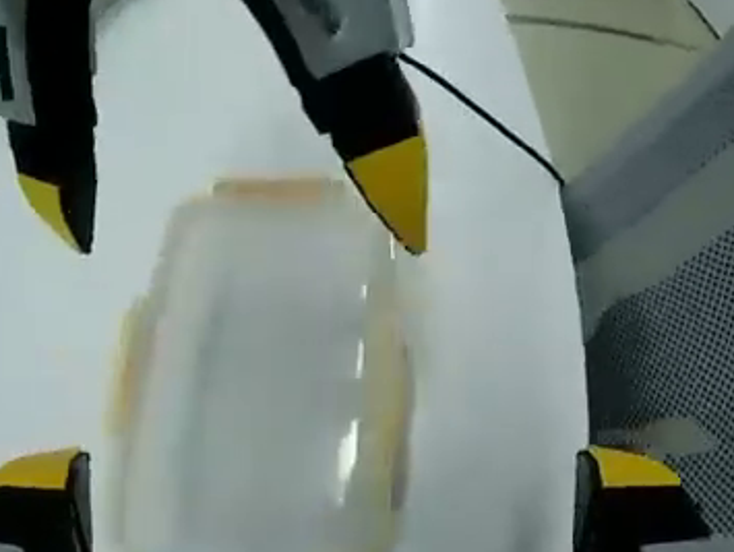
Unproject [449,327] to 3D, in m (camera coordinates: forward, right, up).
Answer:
(0.233, 0.044, -0.028)

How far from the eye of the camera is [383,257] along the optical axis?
0.836ft

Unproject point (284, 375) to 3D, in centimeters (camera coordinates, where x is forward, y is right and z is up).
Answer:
(22.8, -4.4, -5.3)

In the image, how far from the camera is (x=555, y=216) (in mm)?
259

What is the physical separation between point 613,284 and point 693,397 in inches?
3.60

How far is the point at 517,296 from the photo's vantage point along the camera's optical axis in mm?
237

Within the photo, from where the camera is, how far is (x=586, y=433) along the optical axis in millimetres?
200

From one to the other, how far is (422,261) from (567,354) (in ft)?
0.323

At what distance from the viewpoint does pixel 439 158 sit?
28.6 centimetres

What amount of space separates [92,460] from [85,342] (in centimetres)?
7.8

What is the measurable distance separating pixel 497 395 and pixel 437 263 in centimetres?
8.3

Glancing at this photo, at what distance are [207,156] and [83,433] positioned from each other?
21.4 centimetres

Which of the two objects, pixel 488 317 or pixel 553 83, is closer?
pixel 488 317

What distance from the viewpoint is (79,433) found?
21.7 centimetres

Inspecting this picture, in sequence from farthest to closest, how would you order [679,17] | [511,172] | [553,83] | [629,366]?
[679,17]
[553,83]
[511,172]
[629,366]

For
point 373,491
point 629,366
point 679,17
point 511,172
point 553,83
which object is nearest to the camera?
point 373,491

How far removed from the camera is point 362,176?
0.113 m

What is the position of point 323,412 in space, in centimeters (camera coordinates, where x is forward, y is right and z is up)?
(21.7, -2.2, -7.0)

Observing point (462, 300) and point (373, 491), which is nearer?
point (373, 491)

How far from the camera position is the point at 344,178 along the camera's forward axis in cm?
28.3

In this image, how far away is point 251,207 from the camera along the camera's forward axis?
27.9cm

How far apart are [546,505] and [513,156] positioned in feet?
0.722

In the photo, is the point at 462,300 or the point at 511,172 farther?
the point at 511,172
